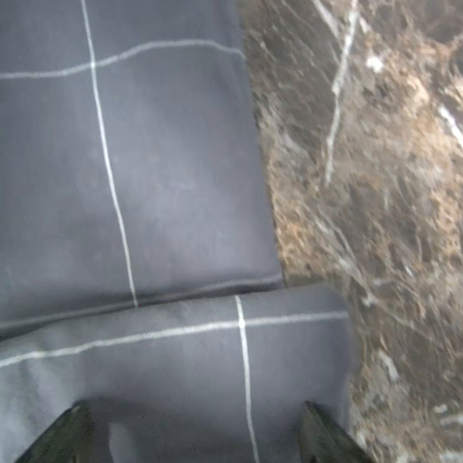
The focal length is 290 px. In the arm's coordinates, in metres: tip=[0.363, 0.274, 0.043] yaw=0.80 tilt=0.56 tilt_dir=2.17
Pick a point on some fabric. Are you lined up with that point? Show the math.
Fabric: pixel (195, 378)
Going straight down, the gripper lands at: (189, 409)
Offset right in the image: about 0.002 m
Offset up in the image: about 0.010 m
Image right, in the arm's axes = (cos(yaw), sin(yaw)) = (cos(0.80), sin(0.80)) = (0.697, 0.717)
Image up, in the arm's axes = (-sin(yaw), cos(yaw)) = (-0.717, 0.697)
Move = offset right * image right + offset up * image up = 0.002 * (0.697, 0.717) + 0.010 * (-0.717, 0.697) = (-0.006, 0.008) m
New position = tip + move = (0.363, 0.274) + (-0.006, 0.008) = (0.357, 0.282) m
Distance to move = sqrt((-0.006)^2 + 0.008^2) = 0.010 m
Lined up (within 0.02 m)? 0.010 < 0.02, so yes
